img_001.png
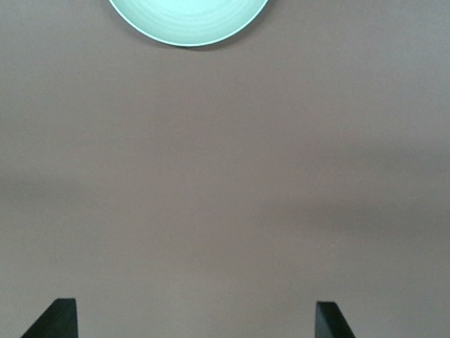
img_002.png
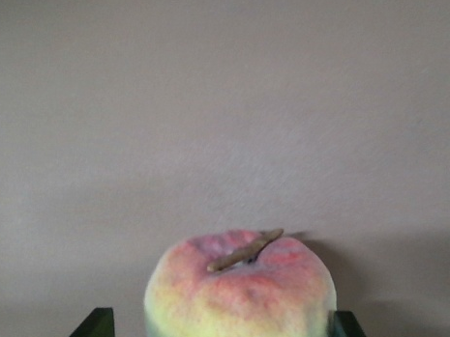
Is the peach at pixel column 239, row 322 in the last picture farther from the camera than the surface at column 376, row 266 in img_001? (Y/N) N
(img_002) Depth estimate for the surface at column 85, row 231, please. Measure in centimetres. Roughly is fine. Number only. 25
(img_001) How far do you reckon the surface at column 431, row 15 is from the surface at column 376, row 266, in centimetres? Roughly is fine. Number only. 36
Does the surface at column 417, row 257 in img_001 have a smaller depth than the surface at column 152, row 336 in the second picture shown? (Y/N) N
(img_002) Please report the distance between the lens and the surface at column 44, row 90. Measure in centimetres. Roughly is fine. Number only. 28
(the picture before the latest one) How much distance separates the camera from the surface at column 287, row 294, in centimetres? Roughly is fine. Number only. 62
